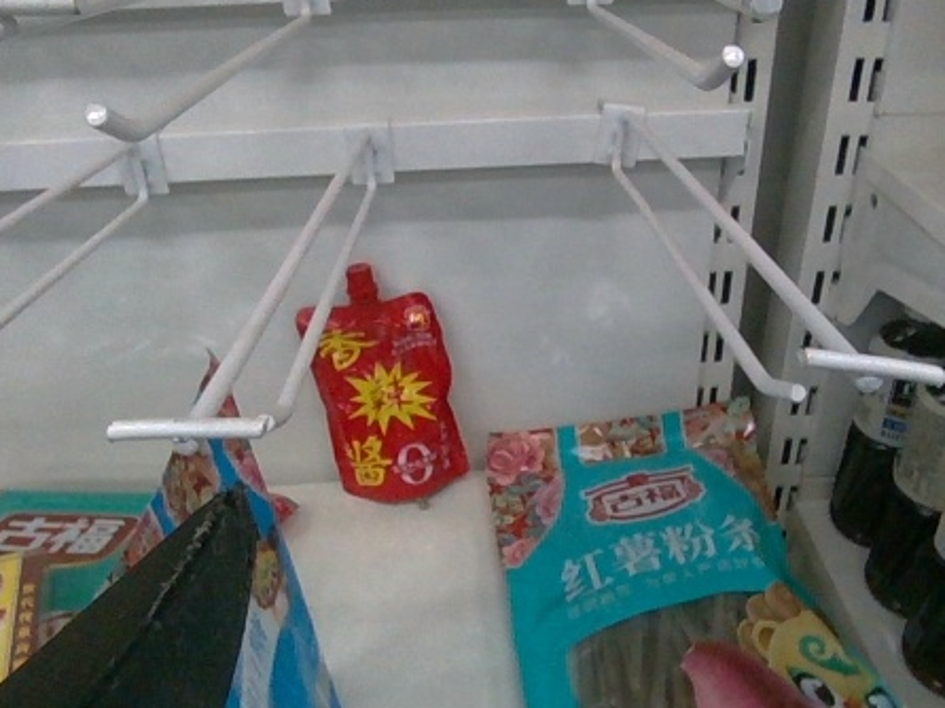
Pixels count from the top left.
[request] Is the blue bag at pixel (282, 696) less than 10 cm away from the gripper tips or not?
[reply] No
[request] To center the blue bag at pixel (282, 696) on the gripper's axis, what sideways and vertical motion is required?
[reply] 11.1 cm to the left / 25.2 cm down
